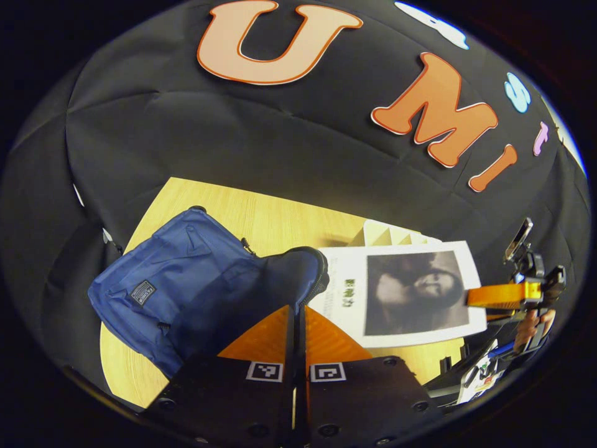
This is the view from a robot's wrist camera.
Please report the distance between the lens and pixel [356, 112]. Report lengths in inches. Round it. Depth: 15 inches.
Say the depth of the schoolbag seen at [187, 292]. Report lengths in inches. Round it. 12 inches, roughly.
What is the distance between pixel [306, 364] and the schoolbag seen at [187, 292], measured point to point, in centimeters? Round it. Estimated: 31 centimeters.
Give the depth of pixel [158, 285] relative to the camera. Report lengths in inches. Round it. That's 11 inches.
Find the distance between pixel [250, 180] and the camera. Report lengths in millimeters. 588 millimeters, roughly.
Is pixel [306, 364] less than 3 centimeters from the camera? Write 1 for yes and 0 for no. 0
